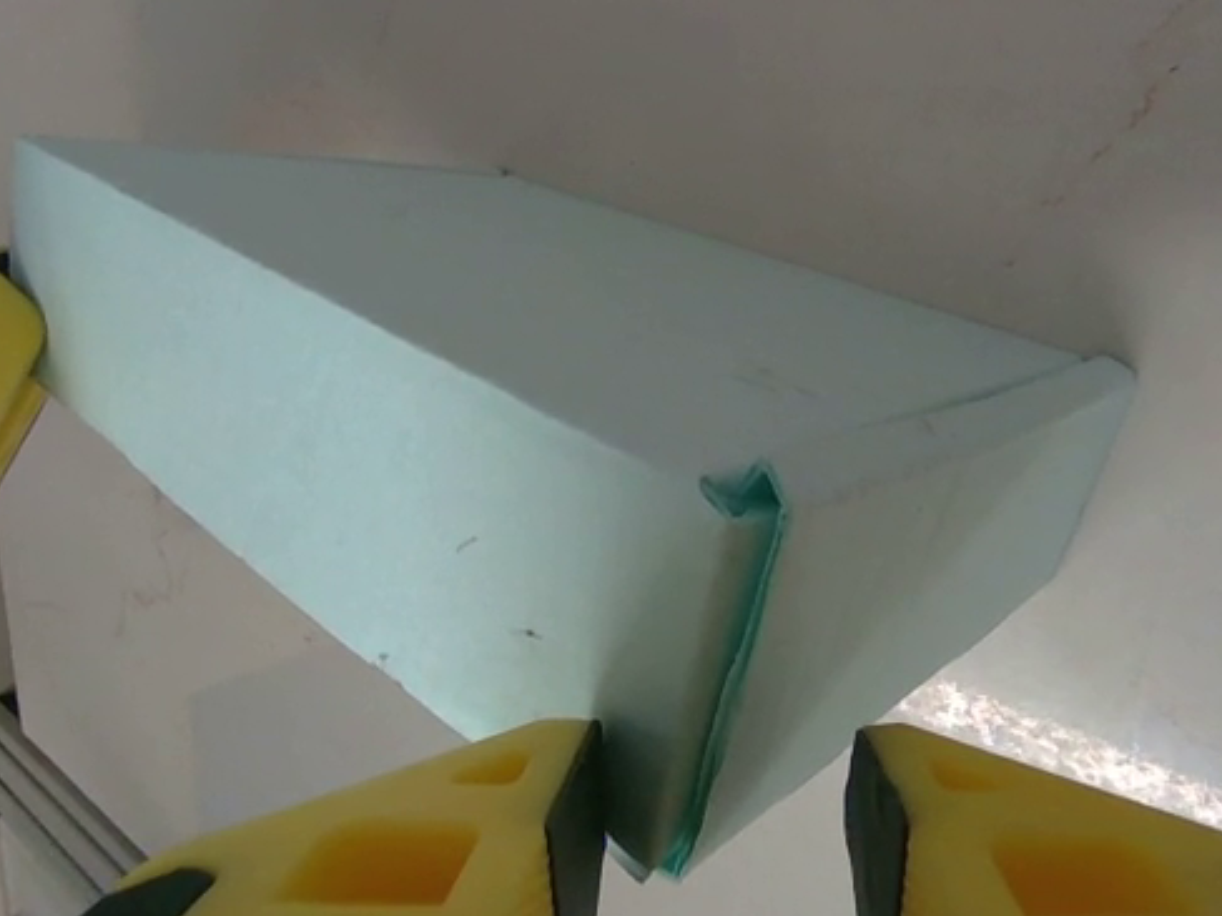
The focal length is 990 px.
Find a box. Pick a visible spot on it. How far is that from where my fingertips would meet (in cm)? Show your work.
Where the fingertips would meet: at (732, 766), depth ≈ 9.4 cm
Box: at (422, 415), depth ≈ 10.2 cm
Forward = object depth - fingertip depth = 10.2 - 9.4 = 0.8 cm
Right of the fingertips ≈ -3.2 cm
Down from the fingertips ≈ -3.4 cm
Total distance = √(forward² + right² + down²) = √(0.8² + (-3.2)² + (-3.4)²) = 4.7 cm
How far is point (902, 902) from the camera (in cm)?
7.4
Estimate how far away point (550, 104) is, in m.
0.221
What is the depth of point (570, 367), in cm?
10.4
